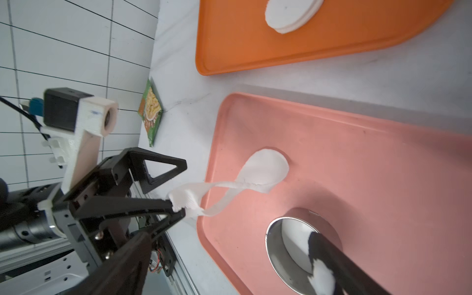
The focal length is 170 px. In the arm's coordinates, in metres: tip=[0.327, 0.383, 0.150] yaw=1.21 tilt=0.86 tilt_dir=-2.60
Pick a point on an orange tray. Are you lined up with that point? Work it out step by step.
Orange tray: pixel (349, 27)
Going straight down, the gripper lands at: (308, 198)
Offset right in the image ≈ 0.043 m
Offset up in the image ≈ 0.165 m
Image right, in the arm's axes = (cos(yaw), sin(yaw)) = (cos(1.21), sin(1.21)) = (0.353, 0.936)
Image up, in the arm's axes = (-sin(yaw), cos(yaw)) = (-0.936, 0.353)
Move = offset right * image right + offset up * image up = 0.043 * (0.353, 0.936) + 0.165 * (-0.936, 0.353) = (-0.139, 0.098) m
Target = tip + move = (0.327, 0.383) + (-0.139, 0.098) = (0.188, 0.481) m
Length of the move = sqrt((-0.139)^2 + 0.098^2) = 0.170 m
Lined up (within 0.02 m)? 0.170 >= 0.02, so no
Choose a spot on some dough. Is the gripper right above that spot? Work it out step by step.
Dough: pixel (287, 13)
Going straight down, the gripper lands at: (308, 198)
Offset right in the image ≈ -0.015 m
Offset up in the image ≈ 0.202 m
Image right, in the arm's axes = (cos(yaw), sin(yaw)) = (cos(1.21), sin(1.21)) = (0.353, 0.936)
Image up, in the arm's axes = (-sin(yaw), cos(yaw)) = (-0.936, 0.353)
Move = offset right * image right + offset up * image up = -0.015 * (0.353, 0.936) + 0.202 * (-0.936, 0.353) = (-0.194, 0.057) m
Target = tip + move = (0.327, 0.383) + (-0.194, 0.057) = (0.133, 0.440) m
Length of the move = sqrt((-0.194)^2 + 0.057^2) = 0.202 m
Lined up (within 0.02 m)? 0.202 >= 0.02, so no
